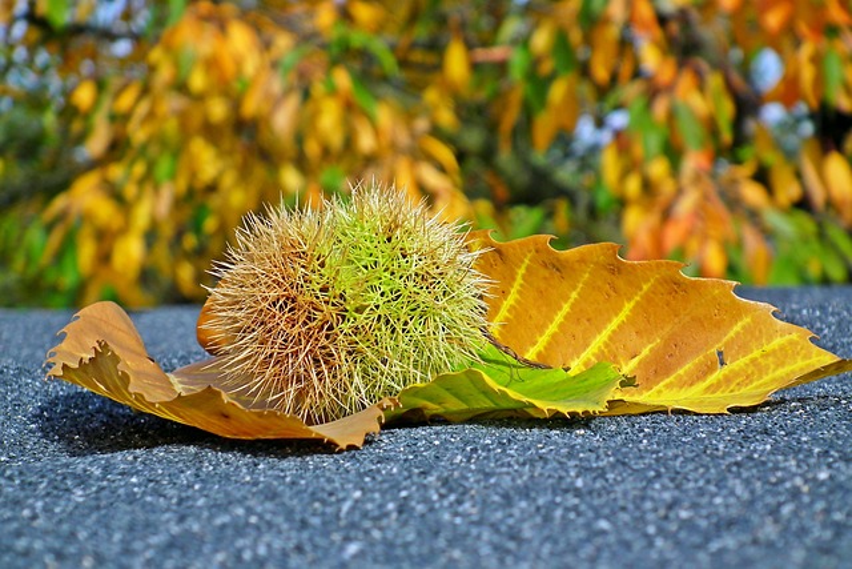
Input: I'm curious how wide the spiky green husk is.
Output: It measures about 0.060 m.
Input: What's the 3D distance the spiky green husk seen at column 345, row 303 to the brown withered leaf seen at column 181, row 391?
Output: 0.047 m or so.
